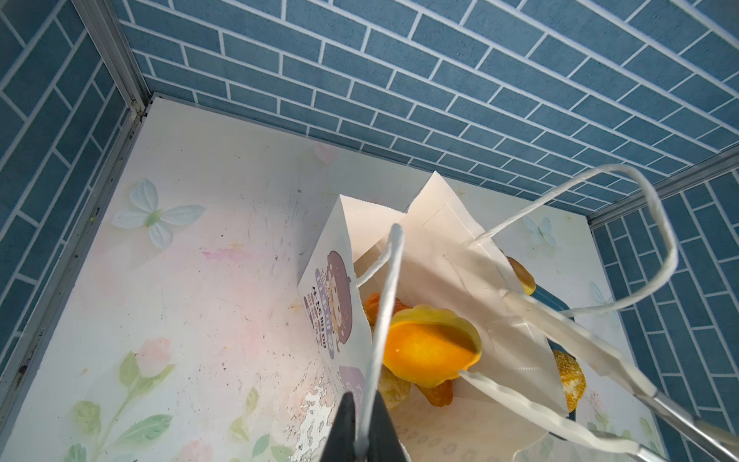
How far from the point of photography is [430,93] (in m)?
0.478

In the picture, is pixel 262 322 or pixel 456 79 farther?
pixel 456 79

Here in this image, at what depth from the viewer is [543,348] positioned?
0.643 ft

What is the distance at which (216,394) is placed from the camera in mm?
352

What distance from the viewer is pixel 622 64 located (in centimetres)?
42.5

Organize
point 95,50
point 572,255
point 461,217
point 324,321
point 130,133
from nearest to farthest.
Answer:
point 461,217 → point 324,321 → point 95,50 → point 130,133 → point 572,255

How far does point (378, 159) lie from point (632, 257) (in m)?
0.767

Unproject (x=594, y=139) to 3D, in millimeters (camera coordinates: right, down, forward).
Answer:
(506, -227, 560)

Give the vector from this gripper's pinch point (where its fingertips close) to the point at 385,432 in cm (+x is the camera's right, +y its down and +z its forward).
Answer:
(0.8, -0.4, -2.2)

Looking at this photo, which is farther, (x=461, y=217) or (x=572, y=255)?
(x=572, y=255)

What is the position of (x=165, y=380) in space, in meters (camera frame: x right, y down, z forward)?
(-0.255, 0.156, 0.341)

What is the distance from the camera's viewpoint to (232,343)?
37.9 centimetres

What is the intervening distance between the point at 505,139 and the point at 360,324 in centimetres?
58.4

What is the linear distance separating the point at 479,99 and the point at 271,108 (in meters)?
0.401

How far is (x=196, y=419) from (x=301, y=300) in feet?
0.640

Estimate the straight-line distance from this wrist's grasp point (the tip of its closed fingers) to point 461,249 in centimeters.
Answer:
16.1

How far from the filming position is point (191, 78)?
0.465 meters

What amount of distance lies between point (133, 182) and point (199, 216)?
114 millimetres

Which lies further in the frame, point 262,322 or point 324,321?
point 262,322

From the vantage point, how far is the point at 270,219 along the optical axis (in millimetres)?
464

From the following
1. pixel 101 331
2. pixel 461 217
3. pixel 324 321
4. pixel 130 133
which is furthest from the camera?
pixel 130 133

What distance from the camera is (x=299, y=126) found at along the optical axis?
1.793 feet

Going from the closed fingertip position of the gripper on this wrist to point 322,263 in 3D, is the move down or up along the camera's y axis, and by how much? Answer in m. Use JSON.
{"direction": "up", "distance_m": 0.041}

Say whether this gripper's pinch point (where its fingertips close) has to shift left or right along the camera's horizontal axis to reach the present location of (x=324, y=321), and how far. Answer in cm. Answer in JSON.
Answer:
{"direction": "left", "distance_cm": 3.4}

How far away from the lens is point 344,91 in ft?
1.570

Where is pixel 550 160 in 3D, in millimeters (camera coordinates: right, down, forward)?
(454, -204, 617)

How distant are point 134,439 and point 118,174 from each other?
365mm
